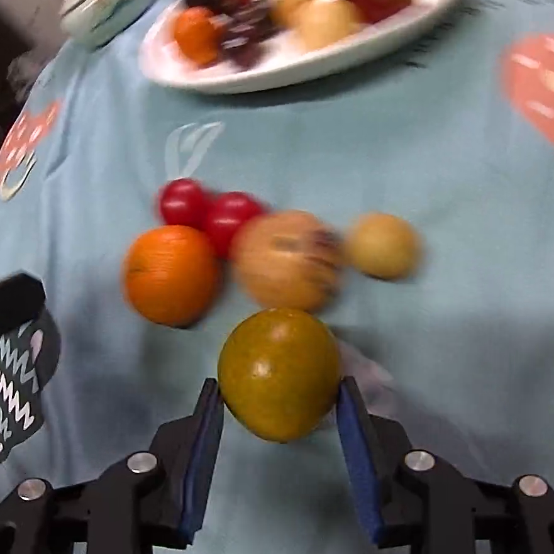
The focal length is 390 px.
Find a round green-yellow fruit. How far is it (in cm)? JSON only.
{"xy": [280, 375], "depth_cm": 10.5}
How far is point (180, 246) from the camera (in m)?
0.164
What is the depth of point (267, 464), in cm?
14.7
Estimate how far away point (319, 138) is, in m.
0.188
